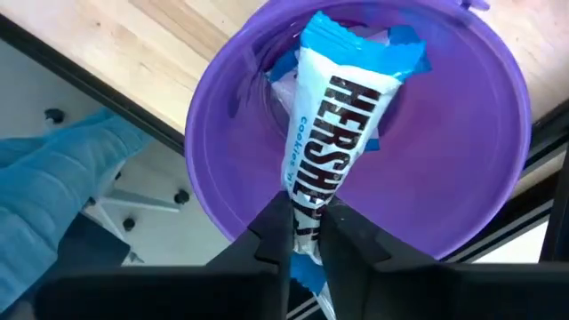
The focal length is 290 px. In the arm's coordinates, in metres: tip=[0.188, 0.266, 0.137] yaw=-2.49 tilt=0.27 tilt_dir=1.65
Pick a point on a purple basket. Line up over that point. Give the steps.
Purple basket: at (484, 169)
Where the gripper would land: (310, 207)
Offset right in the picture ≈ 0.075 m
Offset up in the picture ≈ 0.002 m
Picture right, in the arm's axes = (cos(yaw), sin(yaw)) = (cos(-2.49), sin(-2.49)) = (-0.795, -0.606)
Picture up, in the arm's axes = (-sin(yaw), cos(yaw)) = (0.606, -0.795)
Move = offset right · picture right + offset up · picture up = 0.075 · (-0.795, -0.606) + 0.002 · (0.606, -0.795) = (-0.058, -0.047) m
Goal = tip + move = (0.188, 0.266) + (-0.058, -0.047) = (0.130, 0.219) m
Distance to move = √((-0.058)² + (-0.047)²) = 0.075 m
Already lined up (within 0.02 m)? 0.075 ≥ 0.02, so no
